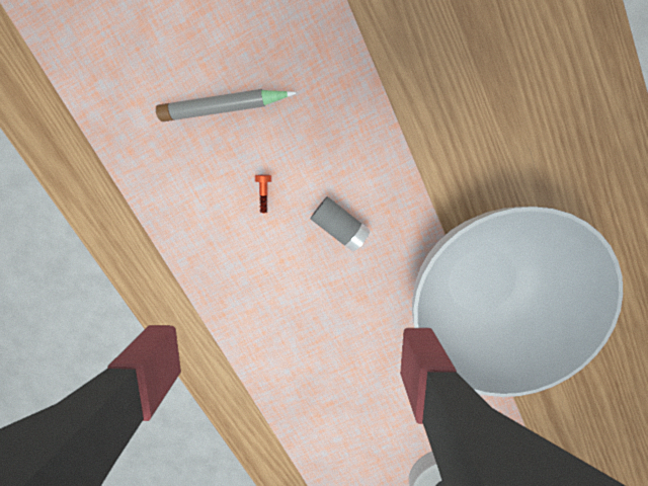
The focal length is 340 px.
- Which object has the greater depth, the bowl at (519,298) or the marker at (219,104)?
- The bowl.
- Say how far the battery at (340,224) is from the marker at (219,104).
- 14.3 cm.
- What is the depth value of the bolt at (263,191)?
- 30.4 cm.
- Give the depth of the surface at (638,324) relative to the camera.
- 34.5 cm.
- Tell me how far into the scene the surface at (317,129) sits, measured from the camera.
- 30.1 cm.
